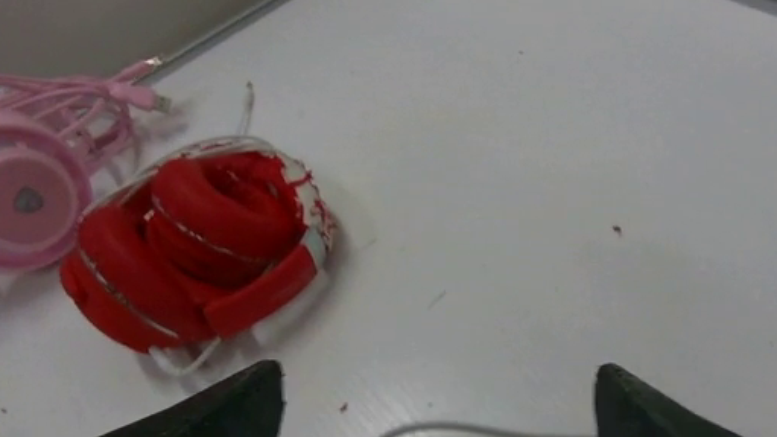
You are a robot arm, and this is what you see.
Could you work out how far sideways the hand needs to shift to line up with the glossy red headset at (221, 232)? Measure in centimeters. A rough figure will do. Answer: Left by 12 centimeters.
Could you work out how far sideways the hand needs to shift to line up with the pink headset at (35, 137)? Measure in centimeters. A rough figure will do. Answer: Left by 27 centimeters.
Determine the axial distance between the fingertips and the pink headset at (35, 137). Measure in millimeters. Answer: Approx. 237 millimeters.
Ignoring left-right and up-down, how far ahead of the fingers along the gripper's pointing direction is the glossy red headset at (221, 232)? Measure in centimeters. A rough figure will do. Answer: Approx. 15 centimeters.
